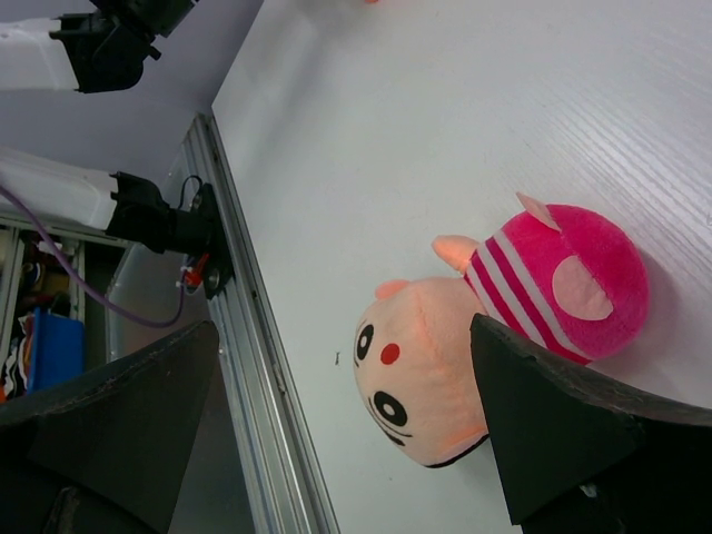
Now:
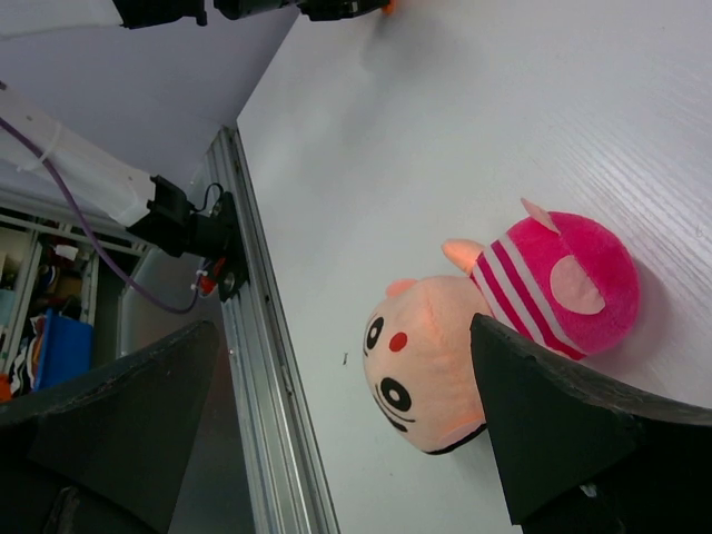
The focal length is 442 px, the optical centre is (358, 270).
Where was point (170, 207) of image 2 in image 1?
[144, 201]
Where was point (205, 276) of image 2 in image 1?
[189, 272]
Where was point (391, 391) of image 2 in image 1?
[385, 405]
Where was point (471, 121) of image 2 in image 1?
[457, 102]
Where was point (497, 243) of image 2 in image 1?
[492, 240]
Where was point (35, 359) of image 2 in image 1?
[26, 360]
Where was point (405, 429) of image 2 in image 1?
[402, 443]
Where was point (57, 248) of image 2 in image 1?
[40, 245]
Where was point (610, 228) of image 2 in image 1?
[612, 217]
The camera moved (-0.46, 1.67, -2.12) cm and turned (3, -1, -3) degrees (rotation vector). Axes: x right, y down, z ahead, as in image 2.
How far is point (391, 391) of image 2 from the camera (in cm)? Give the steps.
In image 1: (385, 405)
Lens distortion: small
Without the rotation = (385, 405) rotated by (-3, 1, 3) degrees = (385, 432)
Shift in y = 432 − 391 = 41 px
Pixels from centre = 432 − 270 = 162 px
Depth = (focal length × move down − pixels from centre × move ahead) / shift = (442 × 1.67 − 162 × (-2.12)) / 41 = (738.14 − (-343.44)) / 41 = 1081.58 / 41 = 26.4 cm
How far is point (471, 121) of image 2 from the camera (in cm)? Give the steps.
In image 1: (457, 102)
Lens distortion: small
Without the rotation = (457, 102) rotated by (-3, 1, 3) degrees = (471, 133)
Shift in y = 133 − 121 = 12 px
Pixels from centre = 133 − 270 = -137 px
Depth = (focal length × move down − pixels from centre × move ahead) / shift = (442 × 1.67 − (-137) × (-2.12)) / 12 = (738.14 − 290.44) / 12 = 447.7 / 12 = 37.3 cm
